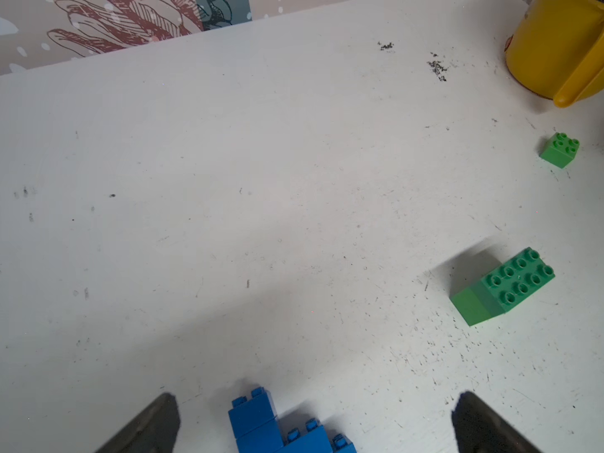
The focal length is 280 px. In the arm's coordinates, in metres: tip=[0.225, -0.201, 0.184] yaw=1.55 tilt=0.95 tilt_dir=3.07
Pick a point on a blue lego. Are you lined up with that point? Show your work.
Blue lego: pixel (285, 452)
Spot straight below the gripper: (301, 403)
Error right in the image ≈ -0.012 m
Error up in the image ≈ -0.029 m
Image right, in the arm's axes = (cos(yaw), sin(yaw)) = (cos(1.55), sin(1.55)) = (0.021, 1.000)
Image up, in the arm's axes = (-sin(yaw), cos(yaw)) = (-1.000, 0.021)
Move = error right × image right + error up × image up = -0.012 × (0.021, 1.000) + (-0.029) × (-1.000, 0.021) = (0.029, -0.013) m
Goal = tip + move = (0.225, -0.201) + (0.029, -0.013) = (0.254, -0.214) m
Distance to move = √(0.029² + (-0.013)²) = 0.032 m
Lined up (within 0.02 m)? 0.032 ≥ 0.02, so no
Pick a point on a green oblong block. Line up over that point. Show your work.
Green oblong block: pixel (503, 286)
Spot straight below the gripper: (301, 403)
Error right in the image ≈ 0.171 m
Error up in the image ≈ 0.085 m
Image right, in the arm's axes = (cos(yaw), sin(yaw)) = (cos(1.55), sin(1.55)) = (0.021, 1.000)
Image up, in the arm's axes = (-sin(yaw), cos(yaw)) = (-1.000, 0.021)
Move = error right × image right + error up × image up = 0.171 × (0.021, 1.000) + 0.085 × (-1.000, 0.021) = (-0.081, 0.173) m
Goal = tip + move = (0.225, -0.201) + (-0.081, 0.173) = (0.144, -0.028) m
Distance to move = √((-0.081)² + 0.173²) = 0.191 m
Lined up already (within 0.02 m)? 0.191 ≥ 0.02, so no
